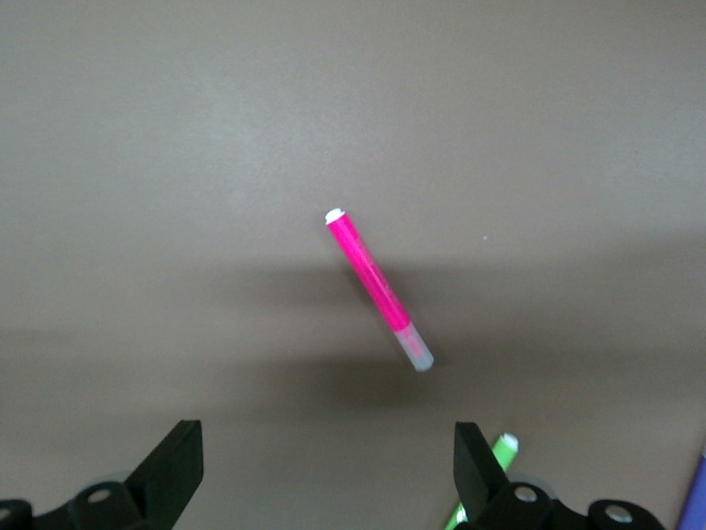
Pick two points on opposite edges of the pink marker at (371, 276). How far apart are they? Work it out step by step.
Physical span ≈ 13.4 cm
Edges: (332, 211), (427, 369)
Span in pixels = √((427 − 332)² + (369 − 211)²) = 184 px
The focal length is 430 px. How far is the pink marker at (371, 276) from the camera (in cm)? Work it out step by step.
Depth = focal length × physical span ÷ span in pixels = 430 × 13.4 ÷ 184 = 31.3 cm
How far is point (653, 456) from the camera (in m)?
0.34
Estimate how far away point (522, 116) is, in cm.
29.8
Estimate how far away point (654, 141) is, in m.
0.31
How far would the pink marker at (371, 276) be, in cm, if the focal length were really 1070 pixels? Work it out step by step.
Depth = focal length × physical span ÷ span in pixels = 1070 × 13.4 ÷ 184 = 77.9 cm
